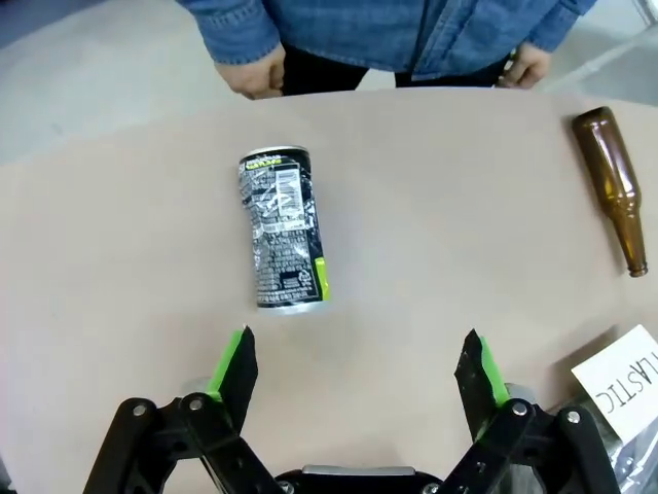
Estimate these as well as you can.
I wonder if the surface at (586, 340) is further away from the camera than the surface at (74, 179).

yep

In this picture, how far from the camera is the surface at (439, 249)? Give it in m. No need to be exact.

0.31

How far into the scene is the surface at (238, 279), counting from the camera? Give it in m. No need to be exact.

0.28

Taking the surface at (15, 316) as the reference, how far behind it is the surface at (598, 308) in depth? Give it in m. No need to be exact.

0.09

